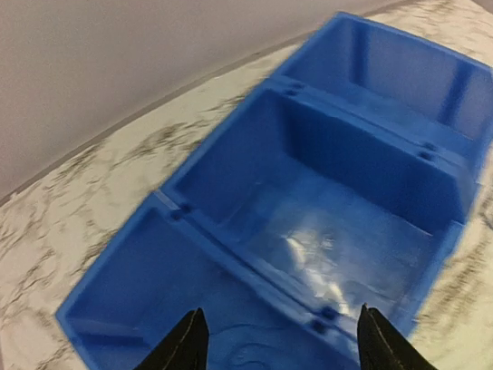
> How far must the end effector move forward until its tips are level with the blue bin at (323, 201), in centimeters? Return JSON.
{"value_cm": 22.9}
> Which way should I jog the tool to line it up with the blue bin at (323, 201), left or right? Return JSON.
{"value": "right"}
